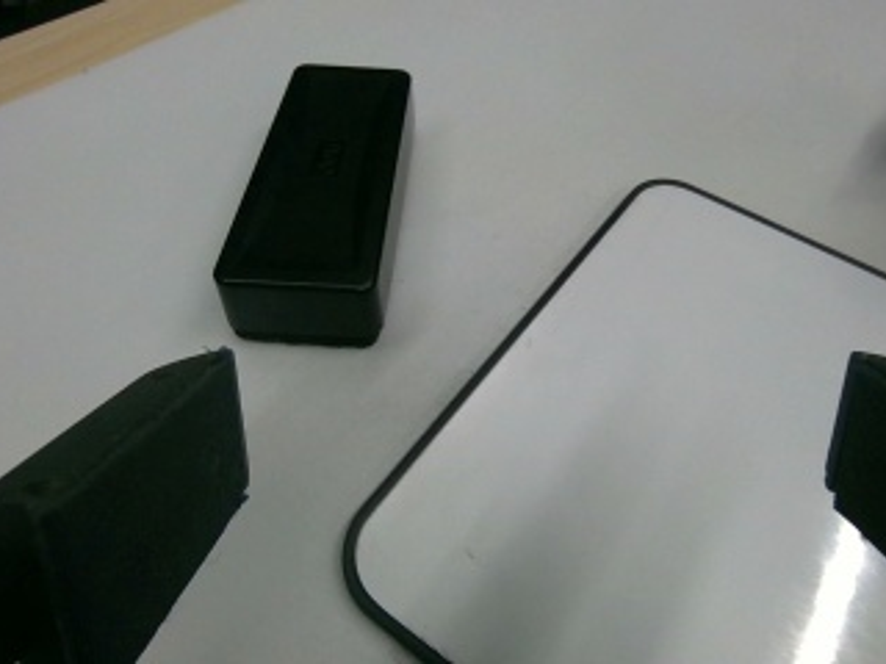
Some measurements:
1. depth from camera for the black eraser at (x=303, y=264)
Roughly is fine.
18 cm.
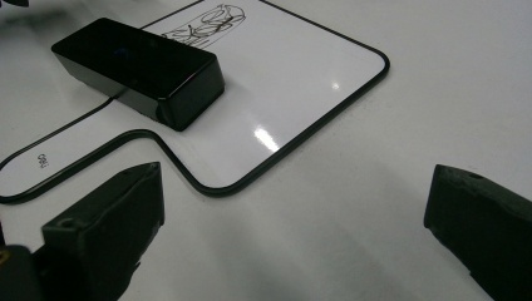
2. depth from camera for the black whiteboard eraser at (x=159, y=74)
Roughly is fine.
16 cm.
